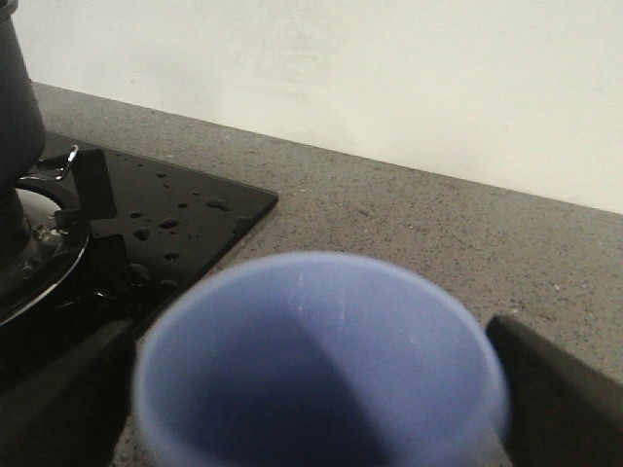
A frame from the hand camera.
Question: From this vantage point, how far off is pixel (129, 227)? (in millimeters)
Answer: 327 mm

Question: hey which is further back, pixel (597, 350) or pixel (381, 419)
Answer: Pixel (597, 350)

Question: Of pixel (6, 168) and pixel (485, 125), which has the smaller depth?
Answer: Pixel (6, 168)

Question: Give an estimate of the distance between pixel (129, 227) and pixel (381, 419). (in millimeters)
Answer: 252 mm

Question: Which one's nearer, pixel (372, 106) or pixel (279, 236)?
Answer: Pixel (279, 236)

